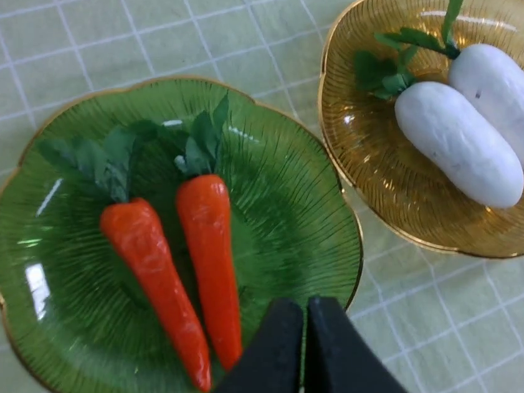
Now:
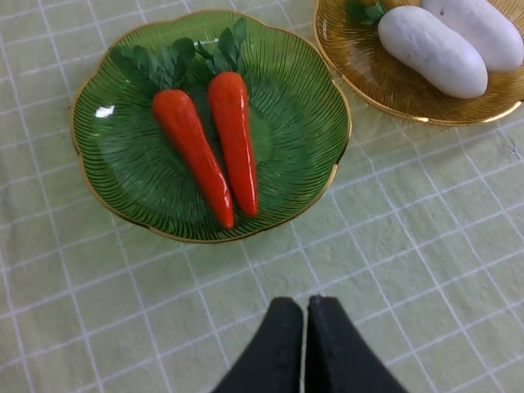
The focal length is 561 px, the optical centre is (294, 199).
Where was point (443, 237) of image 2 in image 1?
[459, 388]
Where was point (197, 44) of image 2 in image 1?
[162, 127]
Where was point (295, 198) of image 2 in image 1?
hidden
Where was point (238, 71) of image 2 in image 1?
[218, 168]
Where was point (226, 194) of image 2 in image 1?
[203, 349]
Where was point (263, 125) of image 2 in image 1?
[247, 233]
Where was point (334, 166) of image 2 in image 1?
hidden
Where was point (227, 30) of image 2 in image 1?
[205, 114]
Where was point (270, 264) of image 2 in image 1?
out of view
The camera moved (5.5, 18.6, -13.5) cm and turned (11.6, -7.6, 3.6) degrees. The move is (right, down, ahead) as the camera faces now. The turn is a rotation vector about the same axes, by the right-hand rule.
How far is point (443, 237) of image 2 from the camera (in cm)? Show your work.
In image 1: (459, 388)
Lens distortion: small
With the camera's turn undone = (459, 388) rotated by (-11.6, 7.6, -3.6) degrees = (583, 525)
Parallax in y = 525 − 237 = 288 px
Pixels from centre = 525 − 199 = 326 px
Depth = (focal length × move down − pixels from centre × move ahead) ÷ parallax = (561 × 18.6 − 326 × (-13.5)) ÷ 288 = (10434.6 − (-4401)) ÷ 288 = 14835.6 ÷ 288 = 51.5 cm
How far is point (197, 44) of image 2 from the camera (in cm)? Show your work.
In image 1: (162, 127)
Lens distortion: small
With the camera's turn undone = (162, 127) rotated by (-11.6, 7.6, -3.6) degrees = (239, 247)
Parallax in y = 247 − 44 = 203 px
Pixels from centre = 247 − 199 = 48 px
Depth = (focal length × move down − pixels from centre × move ahead) ÷ parallax = (561 × 18.6 − 48 × (-13.5)) ÷ 203 = (10434.6 − (-648)) ÷ 203 = 11082.6 ÷ 203 = 54.6 cm
